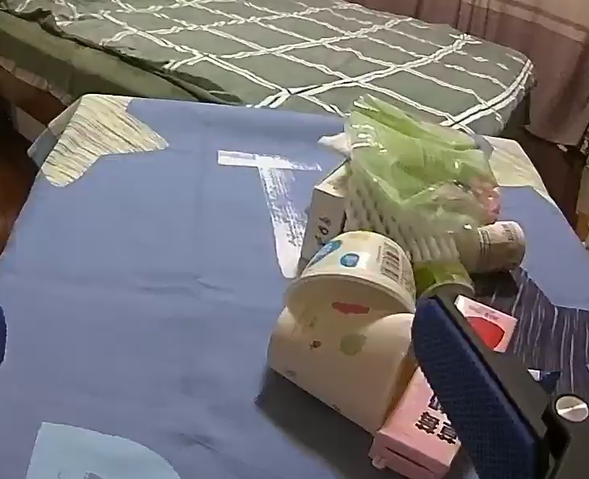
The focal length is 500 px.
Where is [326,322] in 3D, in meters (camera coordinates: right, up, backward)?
(0.020, -0.051, -0.306)

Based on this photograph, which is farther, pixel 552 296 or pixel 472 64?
pixel 472 64

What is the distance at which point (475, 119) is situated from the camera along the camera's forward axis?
4.378ft

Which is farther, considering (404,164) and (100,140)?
(100,140)

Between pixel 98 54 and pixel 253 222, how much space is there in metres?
1.250

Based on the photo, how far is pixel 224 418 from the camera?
0.991ft

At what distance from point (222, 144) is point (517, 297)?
14.71 inches

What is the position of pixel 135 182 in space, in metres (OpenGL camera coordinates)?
(-0.163, 0.057, -0.492)

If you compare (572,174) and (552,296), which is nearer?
(552,296)

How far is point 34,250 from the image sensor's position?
382mm

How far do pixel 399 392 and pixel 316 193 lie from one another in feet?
0.591

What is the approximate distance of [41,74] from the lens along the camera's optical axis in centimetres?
153.6

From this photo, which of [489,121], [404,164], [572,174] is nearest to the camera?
[404,164]

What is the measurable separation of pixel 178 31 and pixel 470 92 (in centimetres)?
102.9

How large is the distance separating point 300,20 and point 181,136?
169.1 cm

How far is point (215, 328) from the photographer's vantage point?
36.1 centimetres

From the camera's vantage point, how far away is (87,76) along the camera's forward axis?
1.390 meters

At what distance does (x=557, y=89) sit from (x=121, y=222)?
305.1cm

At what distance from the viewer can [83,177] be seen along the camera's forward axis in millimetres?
480

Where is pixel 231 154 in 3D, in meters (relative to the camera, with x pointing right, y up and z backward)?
(-0.073, 0.098, -0.569)

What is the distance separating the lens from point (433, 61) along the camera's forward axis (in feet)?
5.909

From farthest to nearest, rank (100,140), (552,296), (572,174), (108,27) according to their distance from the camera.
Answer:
(572,174) → (108,27) → (100,140) → (552,296)

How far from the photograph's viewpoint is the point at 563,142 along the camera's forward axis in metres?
2.834
